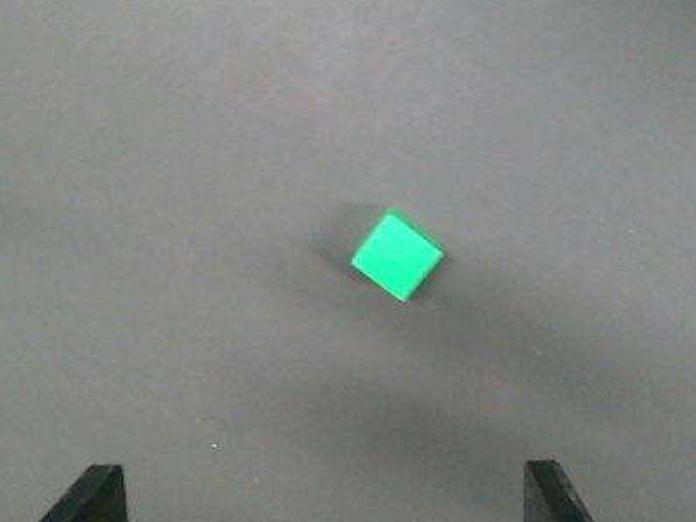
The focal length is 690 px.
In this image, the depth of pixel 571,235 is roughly 0.394 m.
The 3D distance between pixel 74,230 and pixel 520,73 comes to 0.279 m.
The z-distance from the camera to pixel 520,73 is 0.379 m.
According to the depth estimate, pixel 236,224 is 0.411 m from the camera.
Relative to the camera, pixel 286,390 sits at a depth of 0.427 m.
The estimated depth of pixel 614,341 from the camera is 0.405 m.
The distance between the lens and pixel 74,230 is 0.417 m.
